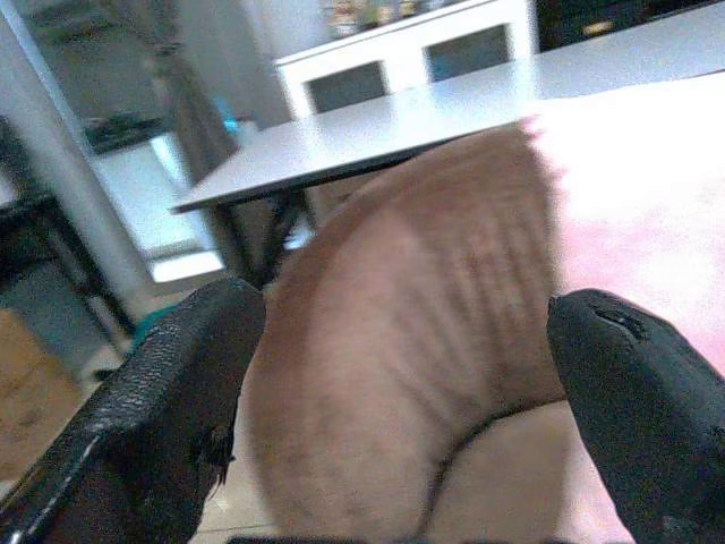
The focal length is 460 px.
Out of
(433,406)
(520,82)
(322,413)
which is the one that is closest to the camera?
(322,413)

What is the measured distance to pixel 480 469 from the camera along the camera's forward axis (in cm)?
59.0

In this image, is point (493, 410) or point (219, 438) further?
point (493, 410)

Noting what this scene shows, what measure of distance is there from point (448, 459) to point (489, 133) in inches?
17.87

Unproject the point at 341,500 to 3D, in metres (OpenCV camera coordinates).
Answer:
(-0.028, 0.222, 0.447)

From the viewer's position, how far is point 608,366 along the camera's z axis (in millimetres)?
78

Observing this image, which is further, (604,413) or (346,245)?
(346,245)

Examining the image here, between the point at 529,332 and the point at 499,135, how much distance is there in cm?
27.6

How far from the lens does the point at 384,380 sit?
517 millimetres

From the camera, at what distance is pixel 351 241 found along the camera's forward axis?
576mm

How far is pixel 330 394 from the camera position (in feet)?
1.539

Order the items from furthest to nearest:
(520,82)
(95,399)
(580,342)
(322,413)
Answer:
(520,82)
(322,413)
(580,342)
(95,399)

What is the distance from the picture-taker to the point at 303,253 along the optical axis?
58.9cm

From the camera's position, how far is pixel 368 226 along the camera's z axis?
592mm

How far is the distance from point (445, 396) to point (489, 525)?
0.495ft

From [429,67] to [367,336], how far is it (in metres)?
0.994

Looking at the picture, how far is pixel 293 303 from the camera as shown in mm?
527

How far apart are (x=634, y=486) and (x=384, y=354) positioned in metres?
0.459

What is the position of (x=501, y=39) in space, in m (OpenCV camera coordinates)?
(0.352, -0.629, 1.230)

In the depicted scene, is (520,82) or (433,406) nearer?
(433,406)

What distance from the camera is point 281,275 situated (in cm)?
58.3

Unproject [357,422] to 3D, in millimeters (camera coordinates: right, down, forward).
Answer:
(-13, 155, 476)

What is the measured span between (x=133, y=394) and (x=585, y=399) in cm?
7.8
